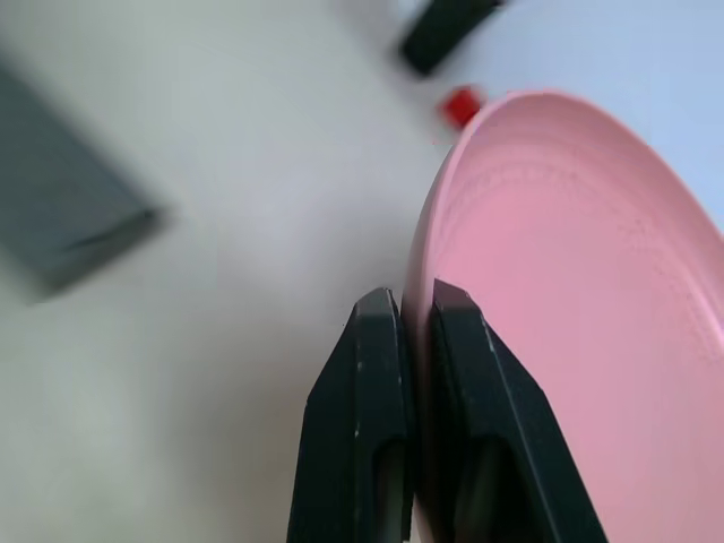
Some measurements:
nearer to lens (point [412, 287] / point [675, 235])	point [412, 287]
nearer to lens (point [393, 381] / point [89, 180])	point [393, 381]
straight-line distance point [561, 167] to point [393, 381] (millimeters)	144
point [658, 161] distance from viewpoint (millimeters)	187
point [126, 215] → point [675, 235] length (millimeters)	242
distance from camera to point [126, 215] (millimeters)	192
